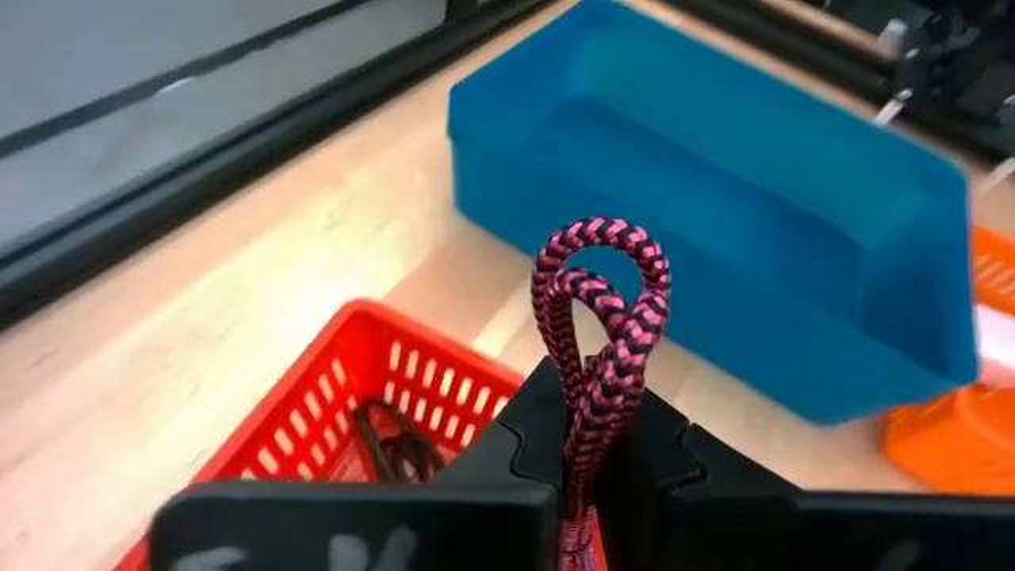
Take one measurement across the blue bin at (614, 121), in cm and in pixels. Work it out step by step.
Real size ≈ 24.9 cm
Edge pixels: (462, 81), (972, 336)
Apparent size = √((972 - 462)² + (336 - 81)²) = 570 px
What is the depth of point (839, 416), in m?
0.240
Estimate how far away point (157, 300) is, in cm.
21.5
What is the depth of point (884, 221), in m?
0.333
